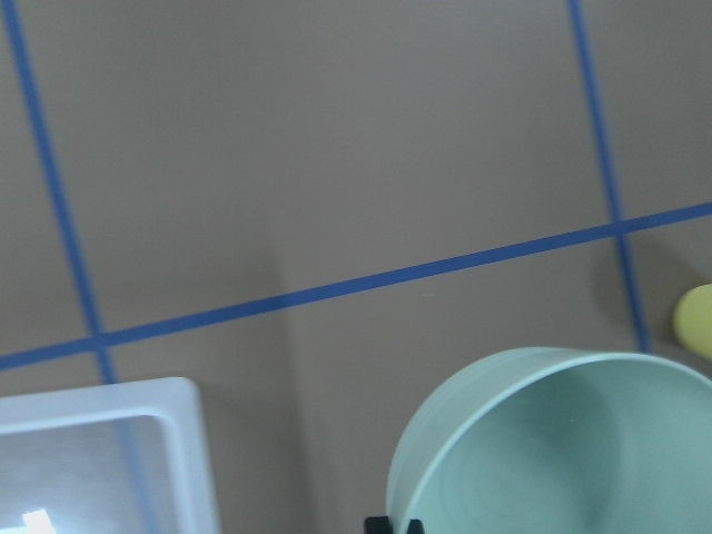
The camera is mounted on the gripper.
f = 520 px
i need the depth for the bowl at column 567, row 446 0.216 m
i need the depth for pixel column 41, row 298 0.357 m
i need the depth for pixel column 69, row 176 0.356 m
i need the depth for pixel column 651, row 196 0.405 m
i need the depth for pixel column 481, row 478 0.214 m
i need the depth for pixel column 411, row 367 0.390 m
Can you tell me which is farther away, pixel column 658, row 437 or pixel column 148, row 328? Pixel column 148, row 328
